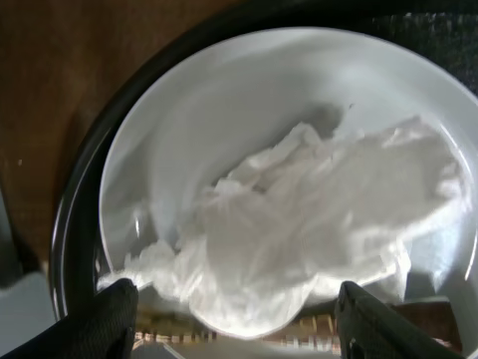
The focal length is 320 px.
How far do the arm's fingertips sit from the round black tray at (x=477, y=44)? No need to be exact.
The gap between the jaw tips and the round black tray at (x=477, y=44) is about 0.13 meters.
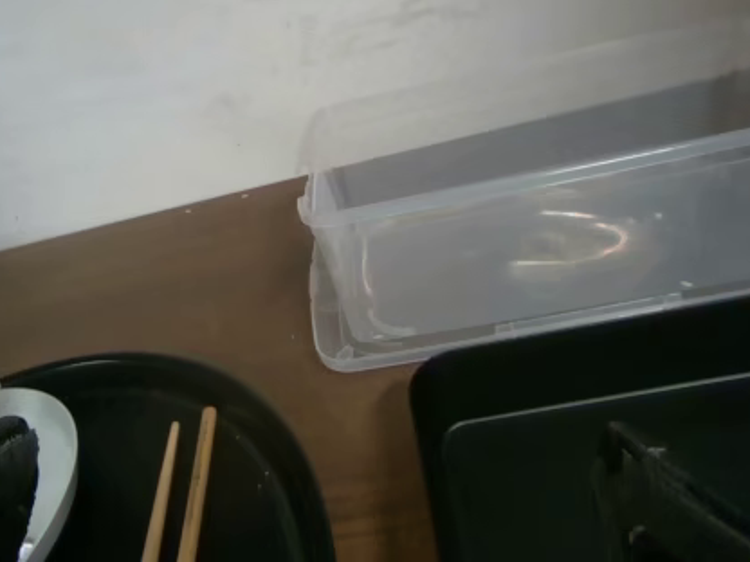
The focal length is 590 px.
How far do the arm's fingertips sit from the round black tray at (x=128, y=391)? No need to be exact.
The gap between the jaw tips and the round black tray at (x=128, y=391) is about 0.32 meters.
